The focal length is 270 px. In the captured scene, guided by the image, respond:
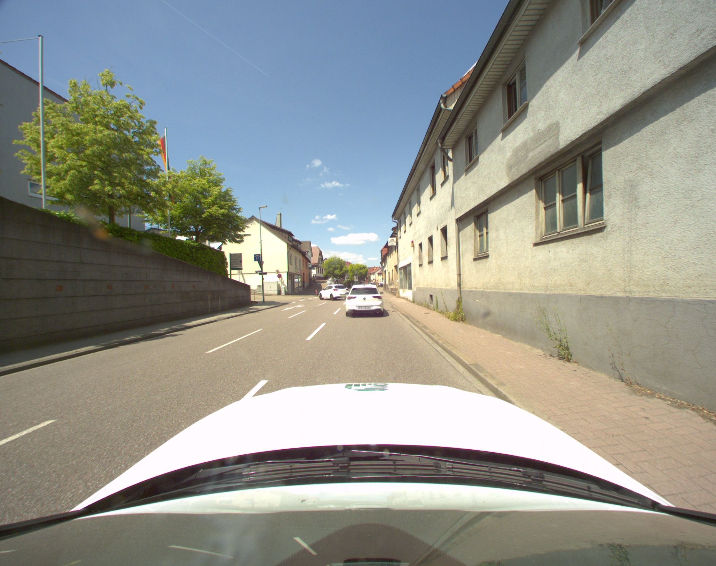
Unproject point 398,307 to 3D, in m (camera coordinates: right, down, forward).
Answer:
(2.01, 1.42, 15.05)

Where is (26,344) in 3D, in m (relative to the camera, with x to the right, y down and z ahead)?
(-8.88, 1.65, 7.08)

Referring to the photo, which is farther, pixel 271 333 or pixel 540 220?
pixel 271 333

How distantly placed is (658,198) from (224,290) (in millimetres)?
18517

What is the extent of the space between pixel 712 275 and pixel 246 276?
1537 inches

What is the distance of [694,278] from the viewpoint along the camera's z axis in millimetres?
2649

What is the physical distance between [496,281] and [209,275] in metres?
15.0

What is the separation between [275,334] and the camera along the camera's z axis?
798 centimetres

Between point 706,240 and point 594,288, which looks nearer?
point 706,240

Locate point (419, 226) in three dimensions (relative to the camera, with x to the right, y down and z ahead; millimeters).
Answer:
(3172, -3079, 15137)

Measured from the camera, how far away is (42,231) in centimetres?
751

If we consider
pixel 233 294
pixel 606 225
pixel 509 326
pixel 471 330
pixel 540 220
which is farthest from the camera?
pixel 233 294

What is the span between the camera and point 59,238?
311 inches

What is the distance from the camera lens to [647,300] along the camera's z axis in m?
3.06

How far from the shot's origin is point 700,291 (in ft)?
8.52

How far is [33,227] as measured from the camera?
730 cm

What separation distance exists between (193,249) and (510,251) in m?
18.1

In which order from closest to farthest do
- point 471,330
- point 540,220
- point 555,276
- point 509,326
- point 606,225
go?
1. point 606,225
2. point 555,276
3. point 540,220
4. point 509,326
5. point 471,330

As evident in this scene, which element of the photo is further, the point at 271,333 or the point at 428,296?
the point at 428,296

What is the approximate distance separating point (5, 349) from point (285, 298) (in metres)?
23.0

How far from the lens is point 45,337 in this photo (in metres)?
7.51

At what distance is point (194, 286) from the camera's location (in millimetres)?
13976

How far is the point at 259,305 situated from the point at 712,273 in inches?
821
